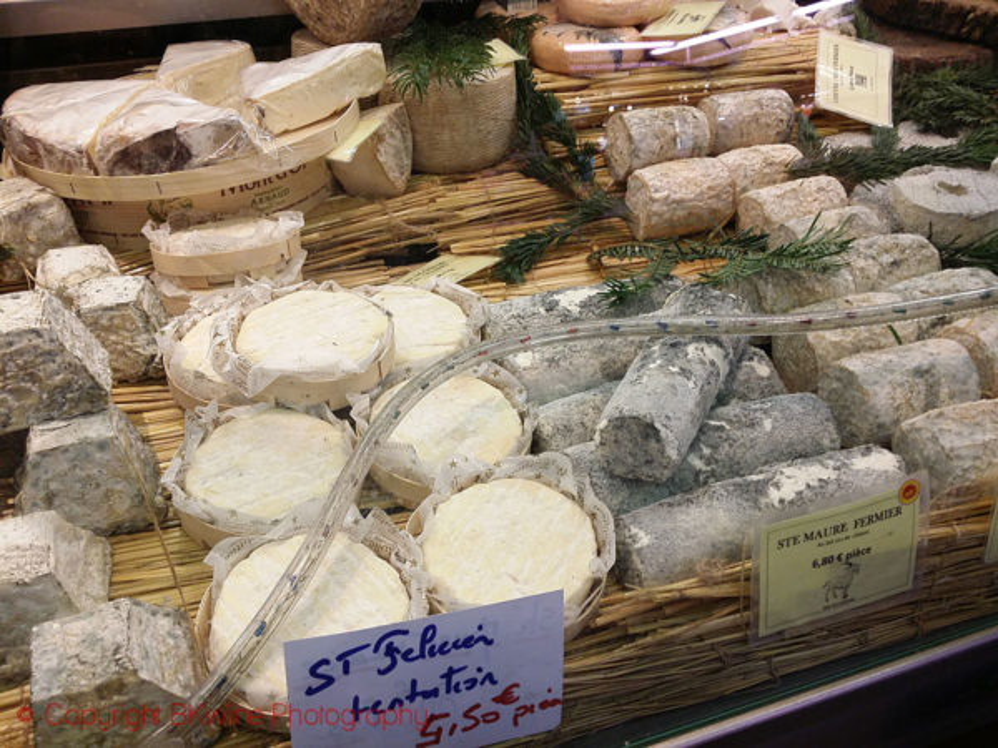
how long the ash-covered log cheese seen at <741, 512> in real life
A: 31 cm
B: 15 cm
B
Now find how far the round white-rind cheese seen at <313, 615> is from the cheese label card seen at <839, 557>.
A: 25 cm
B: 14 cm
A
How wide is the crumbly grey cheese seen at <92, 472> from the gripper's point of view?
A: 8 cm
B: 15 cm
A
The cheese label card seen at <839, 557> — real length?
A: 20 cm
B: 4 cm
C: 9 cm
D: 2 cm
C
